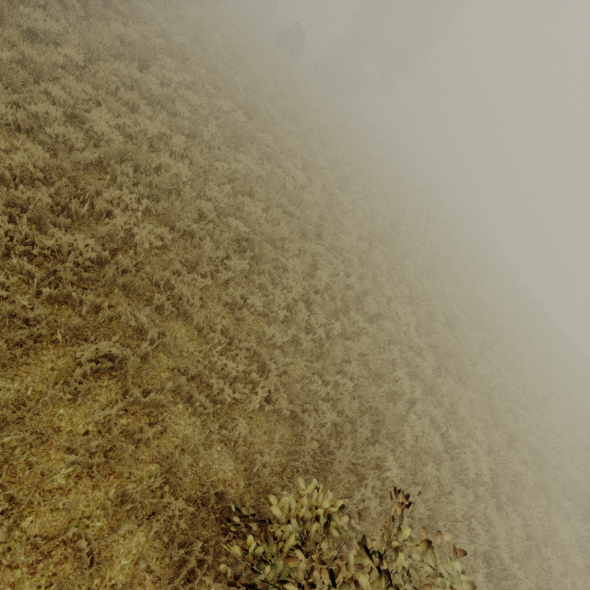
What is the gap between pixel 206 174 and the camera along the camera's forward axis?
355 inches

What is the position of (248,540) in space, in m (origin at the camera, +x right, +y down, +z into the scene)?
(-0.42, 2.23, 2.68)

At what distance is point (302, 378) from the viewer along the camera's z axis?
21.2 feet

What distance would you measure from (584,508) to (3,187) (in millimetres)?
18217

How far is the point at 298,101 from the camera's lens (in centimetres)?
2045

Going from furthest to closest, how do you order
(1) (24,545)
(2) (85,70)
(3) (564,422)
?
(3) (564,422) → (2) (85,70) → (1) (24,545)

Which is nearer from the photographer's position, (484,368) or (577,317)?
(484,368)

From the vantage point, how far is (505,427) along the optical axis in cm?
1013

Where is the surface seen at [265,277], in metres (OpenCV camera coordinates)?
(-0.77, -0.46, 7.54)

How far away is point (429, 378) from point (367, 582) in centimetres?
672

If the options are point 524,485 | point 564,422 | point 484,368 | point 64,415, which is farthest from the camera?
point 564,422

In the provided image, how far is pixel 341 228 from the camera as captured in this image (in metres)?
11.7

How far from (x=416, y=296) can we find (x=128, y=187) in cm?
1068

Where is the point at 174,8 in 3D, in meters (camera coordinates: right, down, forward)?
(-6.56, -15.60, 16.08)

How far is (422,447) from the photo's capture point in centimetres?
691

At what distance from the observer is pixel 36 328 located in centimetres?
376

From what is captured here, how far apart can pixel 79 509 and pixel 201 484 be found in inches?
56.1

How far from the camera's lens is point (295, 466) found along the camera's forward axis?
4922 mm

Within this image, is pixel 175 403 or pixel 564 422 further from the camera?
pixel 564 422

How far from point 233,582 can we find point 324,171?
14.8m

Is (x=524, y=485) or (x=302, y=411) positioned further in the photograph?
(x=524, y=485)
